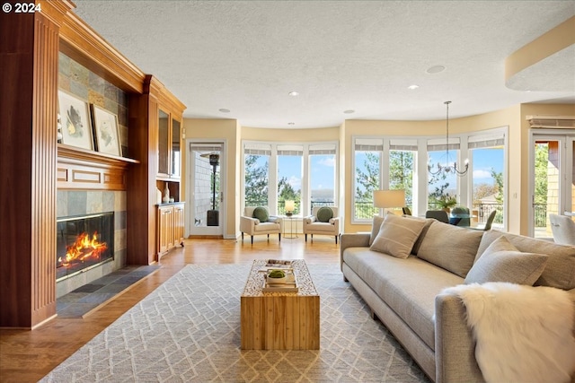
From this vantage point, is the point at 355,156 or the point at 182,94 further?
the point at 355,156

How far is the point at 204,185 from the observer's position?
7.04 metres

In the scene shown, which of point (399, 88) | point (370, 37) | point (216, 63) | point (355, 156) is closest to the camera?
point (370, 37)

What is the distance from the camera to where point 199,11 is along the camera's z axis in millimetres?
2697

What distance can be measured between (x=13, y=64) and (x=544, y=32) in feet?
16.0

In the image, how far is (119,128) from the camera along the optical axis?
163 inches

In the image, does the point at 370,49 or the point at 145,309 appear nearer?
the point at 145,309

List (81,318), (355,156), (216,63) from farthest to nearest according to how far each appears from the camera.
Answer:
(355,156)
(216,63)
(81,318)

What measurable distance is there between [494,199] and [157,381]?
6787 millimetres

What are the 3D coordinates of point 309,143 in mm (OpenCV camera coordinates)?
(574, -1241, 7789)

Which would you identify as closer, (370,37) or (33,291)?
(33,291)

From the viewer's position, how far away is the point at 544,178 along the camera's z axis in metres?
5.53

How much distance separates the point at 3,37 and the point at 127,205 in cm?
245

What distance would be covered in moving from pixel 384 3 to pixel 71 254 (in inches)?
157

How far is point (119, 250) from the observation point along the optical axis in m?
4.25

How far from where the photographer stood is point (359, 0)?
2518 millimetres

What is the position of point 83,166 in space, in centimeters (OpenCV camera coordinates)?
(-228, -28, 334)

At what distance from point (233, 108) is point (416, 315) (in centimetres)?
515

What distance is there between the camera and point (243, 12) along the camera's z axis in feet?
8.87

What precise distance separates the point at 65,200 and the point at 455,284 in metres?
3.70

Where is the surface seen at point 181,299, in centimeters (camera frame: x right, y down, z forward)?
(-109, 111, 309)

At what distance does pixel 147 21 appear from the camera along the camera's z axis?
114 inches

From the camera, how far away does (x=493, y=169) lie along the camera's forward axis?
619cm
